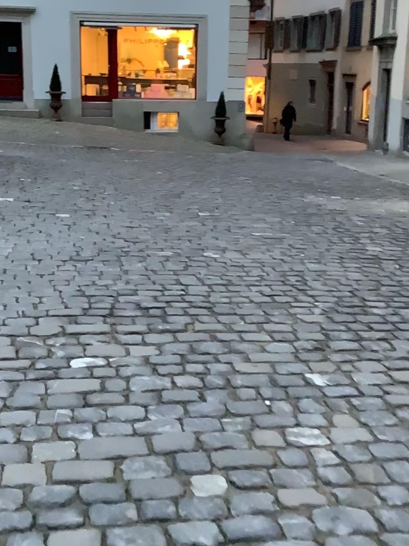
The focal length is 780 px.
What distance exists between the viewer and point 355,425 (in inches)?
117

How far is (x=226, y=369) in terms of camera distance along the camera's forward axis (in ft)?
11.4

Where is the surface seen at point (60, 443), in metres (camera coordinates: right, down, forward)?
(-0.50, 0.58, 2.72)

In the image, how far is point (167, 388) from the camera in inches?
128

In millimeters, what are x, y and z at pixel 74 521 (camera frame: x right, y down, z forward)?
(-370, 706, 2280)

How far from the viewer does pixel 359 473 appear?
2.62 m

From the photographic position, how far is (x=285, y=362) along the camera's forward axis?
3587 millimetres

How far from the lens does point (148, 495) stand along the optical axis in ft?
7.98

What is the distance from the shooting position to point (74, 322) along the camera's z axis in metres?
3.94

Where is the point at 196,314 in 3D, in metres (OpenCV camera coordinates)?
(-0.04, 0.22, 4.17)

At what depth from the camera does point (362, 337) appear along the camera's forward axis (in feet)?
13.1

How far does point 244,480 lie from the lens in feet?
8.34
